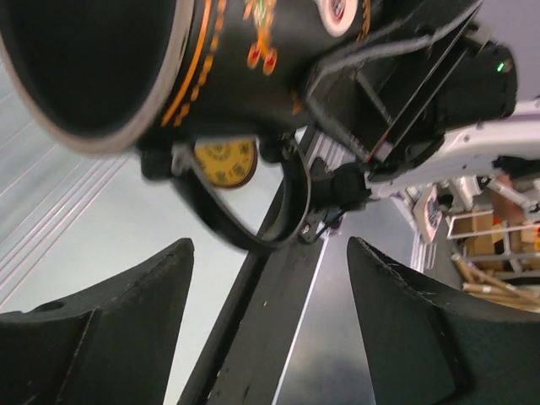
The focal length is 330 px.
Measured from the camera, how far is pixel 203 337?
46.6 centimetres

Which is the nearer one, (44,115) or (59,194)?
(44,115)

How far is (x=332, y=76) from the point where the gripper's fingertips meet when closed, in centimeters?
7.5

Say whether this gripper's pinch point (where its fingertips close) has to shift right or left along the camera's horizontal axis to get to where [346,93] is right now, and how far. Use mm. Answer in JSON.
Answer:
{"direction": "right", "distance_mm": 34}

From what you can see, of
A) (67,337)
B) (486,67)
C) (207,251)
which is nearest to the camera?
(67,337)

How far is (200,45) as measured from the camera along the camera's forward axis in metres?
0.078

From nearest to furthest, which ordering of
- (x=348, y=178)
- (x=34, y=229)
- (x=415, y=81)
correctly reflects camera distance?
1. (x=415, y=81)
2. (x=34, y=229)
3. (x=348, y=178)

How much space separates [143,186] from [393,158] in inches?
12.47

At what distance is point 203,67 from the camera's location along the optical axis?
8.3 centimetres

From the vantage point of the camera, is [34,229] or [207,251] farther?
[207,251]

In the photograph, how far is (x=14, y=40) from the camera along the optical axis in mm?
106

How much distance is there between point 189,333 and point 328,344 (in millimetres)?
318

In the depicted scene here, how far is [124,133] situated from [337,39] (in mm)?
85

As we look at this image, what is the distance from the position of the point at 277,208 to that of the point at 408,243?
1.823 ft

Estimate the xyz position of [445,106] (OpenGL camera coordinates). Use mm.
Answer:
(128, 73, -242)

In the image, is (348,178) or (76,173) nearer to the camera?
(76,173)

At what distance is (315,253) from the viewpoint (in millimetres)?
669

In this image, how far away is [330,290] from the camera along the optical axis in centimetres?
68.8

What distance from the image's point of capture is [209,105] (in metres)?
0.094

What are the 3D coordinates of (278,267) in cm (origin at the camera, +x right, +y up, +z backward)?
(0.9, -11.2, -58.9)

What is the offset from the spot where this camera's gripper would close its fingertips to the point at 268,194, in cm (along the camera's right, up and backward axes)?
(-0.6, 3.7, -46.2)

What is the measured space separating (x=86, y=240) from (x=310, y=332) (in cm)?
42.4

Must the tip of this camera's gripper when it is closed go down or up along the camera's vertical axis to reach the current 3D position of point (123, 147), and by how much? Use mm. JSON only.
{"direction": "up", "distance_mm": 34}

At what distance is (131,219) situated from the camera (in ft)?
1.386

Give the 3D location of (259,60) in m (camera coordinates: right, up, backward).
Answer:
(-0.004, 0.042, -0.096)

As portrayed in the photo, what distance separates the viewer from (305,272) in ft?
2.098

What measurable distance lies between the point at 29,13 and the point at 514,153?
431 mm
